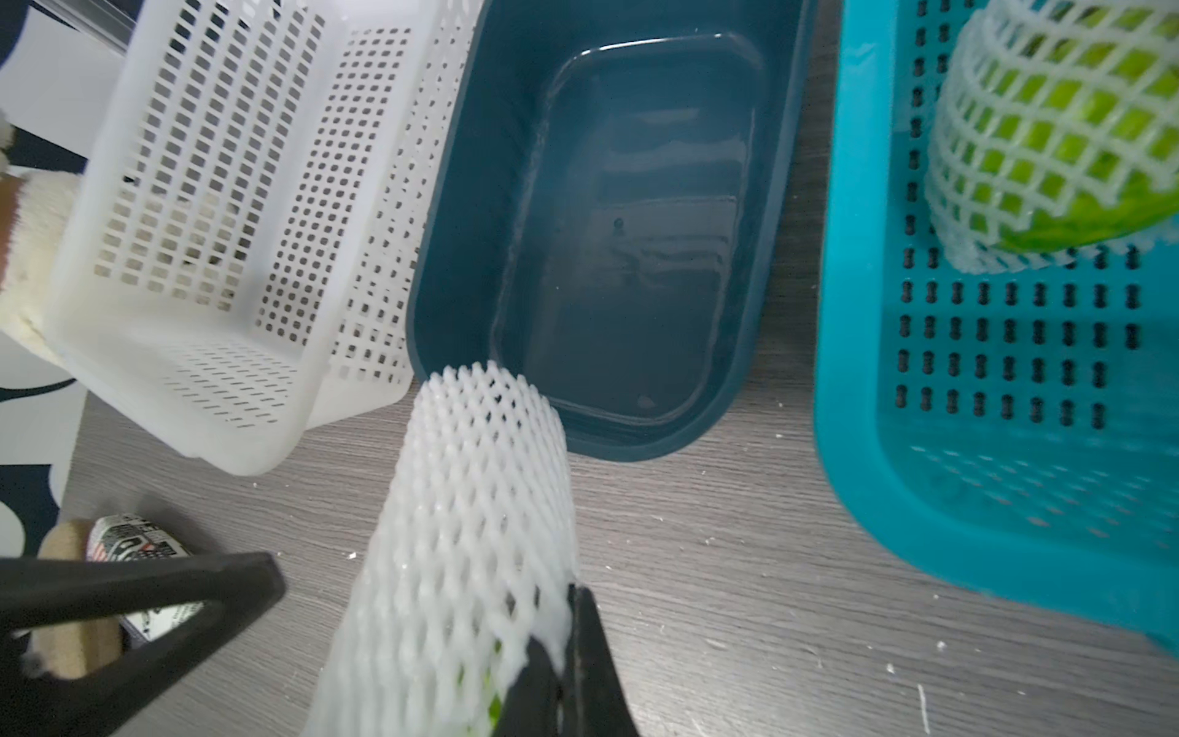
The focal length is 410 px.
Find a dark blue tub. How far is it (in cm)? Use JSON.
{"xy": [595, 257], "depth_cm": 24.9}
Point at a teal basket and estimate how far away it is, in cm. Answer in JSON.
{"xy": [996, 392], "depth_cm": 17.2}
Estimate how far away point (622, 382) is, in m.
0.232
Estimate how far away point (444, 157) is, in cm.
20.7
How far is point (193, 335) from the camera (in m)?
0.317
